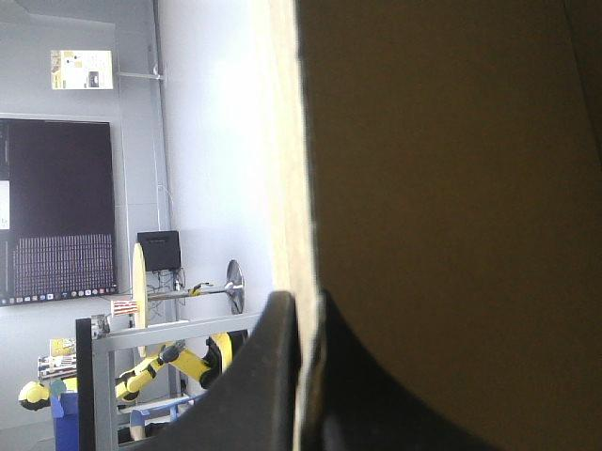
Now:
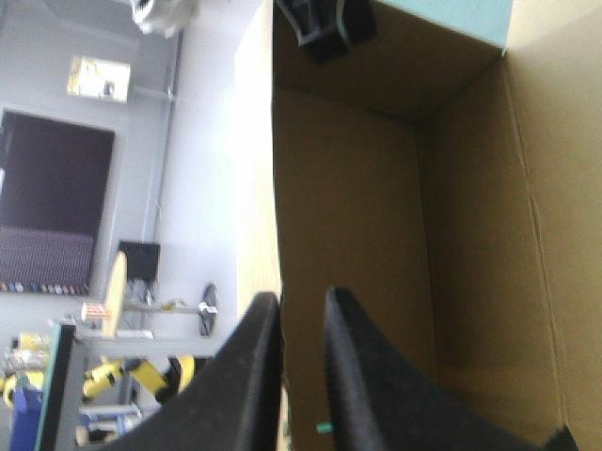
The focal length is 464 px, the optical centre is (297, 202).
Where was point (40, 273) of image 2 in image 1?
[67, 279]
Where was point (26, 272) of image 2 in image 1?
[54, 281]
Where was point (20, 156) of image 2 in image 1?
[20, 166]
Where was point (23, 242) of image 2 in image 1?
[42, 251]
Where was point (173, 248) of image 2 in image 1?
[191, 233]
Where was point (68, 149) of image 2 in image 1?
[66, 151]
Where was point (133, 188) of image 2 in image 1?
[139, 179]
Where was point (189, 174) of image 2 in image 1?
[191, 154]
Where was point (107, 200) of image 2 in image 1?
[116, 195]
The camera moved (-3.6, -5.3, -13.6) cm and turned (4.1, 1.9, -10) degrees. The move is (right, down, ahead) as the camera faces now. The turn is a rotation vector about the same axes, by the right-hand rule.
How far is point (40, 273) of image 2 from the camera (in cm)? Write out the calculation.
In image 1: (67, 279)
Lens distortion: small
Without the rotation = (67, 279) rotated by (-4.1, -1.9, 10) degrees = (32, 271)
Disparity in x = 32 - 40 = -8 px, too small to triangulate
Depth by eye ≈ 528.3 cm
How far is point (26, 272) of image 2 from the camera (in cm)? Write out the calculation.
In image 1: (54, 281)
Lens distortion: small
Without the rotation = (54, 281) rotated by (-4.1, -1.9, 10) degrees = (18, 271)
Disparity in x = 18 - 26 = -8 px, too small to triangulate
Depth by eye ≈ 521.8 cm
